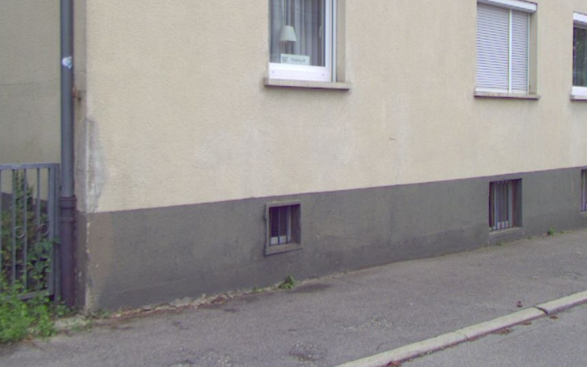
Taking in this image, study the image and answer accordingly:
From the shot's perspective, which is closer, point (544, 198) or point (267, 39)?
point (267, 39)

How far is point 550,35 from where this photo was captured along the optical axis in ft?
37.6

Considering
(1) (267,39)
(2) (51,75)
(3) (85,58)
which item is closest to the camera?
(3) (85,58)

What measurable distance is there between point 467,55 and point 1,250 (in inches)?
256

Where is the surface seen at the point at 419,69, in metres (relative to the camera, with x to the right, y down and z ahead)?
(1.57, -1.38, 9.08)

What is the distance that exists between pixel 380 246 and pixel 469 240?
193 centimetres

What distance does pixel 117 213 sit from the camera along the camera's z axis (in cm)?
609

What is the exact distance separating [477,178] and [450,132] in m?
0.90

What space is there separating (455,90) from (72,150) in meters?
5.52

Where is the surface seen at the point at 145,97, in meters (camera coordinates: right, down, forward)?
(-1.29, -0.72, 6.23)

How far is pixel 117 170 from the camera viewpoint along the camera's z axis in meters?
6.10

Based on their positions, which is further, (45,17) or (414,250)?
(414,250)

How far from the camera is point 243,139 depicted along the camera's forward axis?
278 inches

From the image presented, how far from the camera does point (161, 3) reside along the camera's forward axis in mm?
6306

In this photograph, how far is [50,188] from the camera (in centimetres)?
608

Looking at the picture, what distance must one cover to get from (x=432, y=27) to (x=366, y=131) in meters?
1.80

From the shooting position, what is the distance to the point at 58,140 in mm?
6200

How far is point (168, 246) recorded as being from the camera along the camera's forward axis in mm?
6472

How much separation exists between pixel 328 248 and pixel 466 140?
302 cm

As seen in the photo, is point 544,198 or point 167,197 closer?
point 167,197

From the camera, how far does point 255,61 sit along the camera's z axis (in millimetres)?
7131

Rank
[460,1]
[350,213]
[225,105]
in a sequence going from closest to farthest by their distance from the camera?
[225,105] → [350,213] → [460,1]

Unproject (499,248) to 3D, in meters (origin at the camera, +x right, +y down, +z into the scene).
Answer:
(2.79, 0.85, 10.06)
